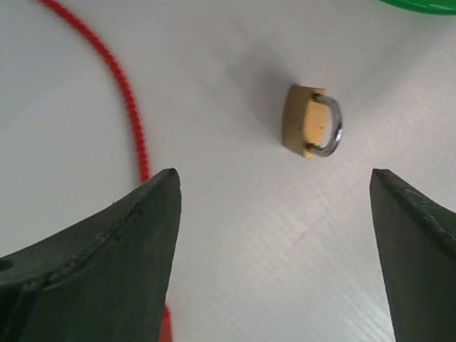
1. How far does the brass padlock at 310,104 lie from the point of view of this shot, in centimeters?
23.6 cm
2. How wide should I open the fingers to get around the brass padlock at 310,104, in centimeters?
3.3 cm
